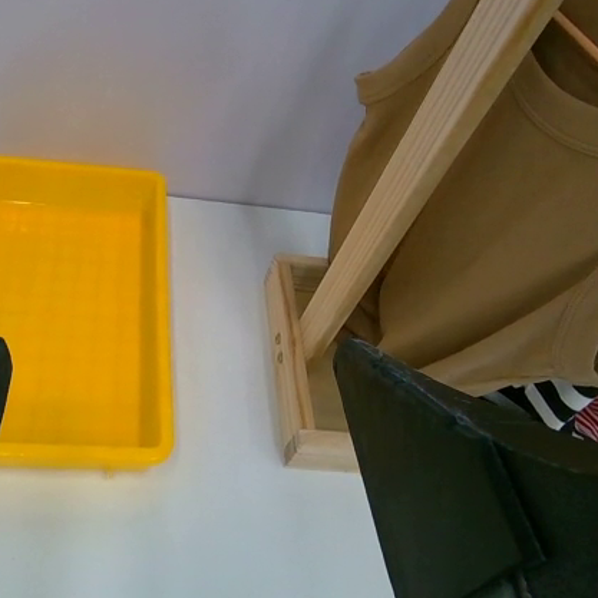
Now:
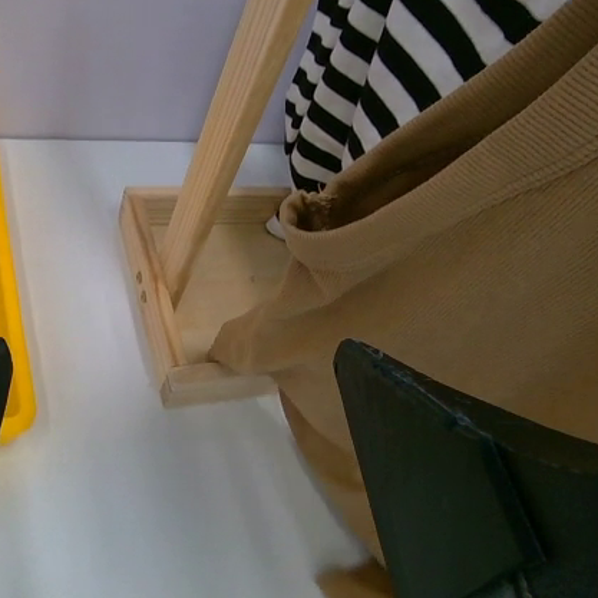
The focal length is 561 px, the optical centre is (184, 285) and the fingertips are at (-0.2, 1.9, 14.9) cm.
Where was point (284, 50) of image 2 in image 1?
[447, 161]
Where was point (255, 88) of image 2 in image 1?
[417, 189]
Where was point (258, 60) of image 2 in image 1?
[422, 166]
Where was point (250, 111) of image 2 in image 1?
[407, 208]
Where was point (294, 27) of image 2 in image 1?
[460, 143]
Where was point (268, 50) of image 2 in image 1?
[434, 158]
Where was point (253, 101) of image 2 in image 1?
[412, 200]
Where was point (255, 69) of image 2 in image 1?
[419, 172]
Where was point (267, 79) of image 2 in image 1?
[427, 184]
